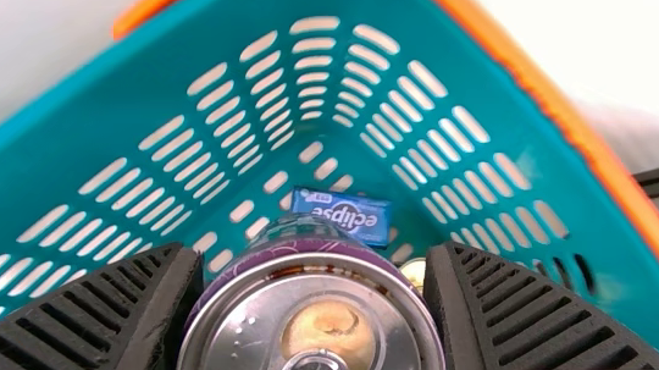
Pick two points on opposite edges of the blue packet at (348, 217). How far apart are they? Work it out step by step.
True span ≈ 7.5 cm
Opposite edges: (291, 207), (390, 225)
Span in the image = √((390 - 291)² + (225 - 207)²) = 101 px
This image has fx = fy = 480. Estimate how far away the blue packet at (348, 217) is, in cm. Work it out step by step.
Depth = focal length · true span / span in the image = 480 · 7.5 / 101 = 35.6 cm
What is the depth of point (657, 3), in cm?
28.3
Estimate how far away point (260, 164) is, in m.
0.36
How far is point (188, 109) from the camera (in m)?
0.23
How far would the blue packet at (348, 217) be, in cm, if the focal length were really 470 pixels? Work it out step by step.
Depth = focal length · true span / span in the image = 470 · 7.5 / 101 = 34.9 cm
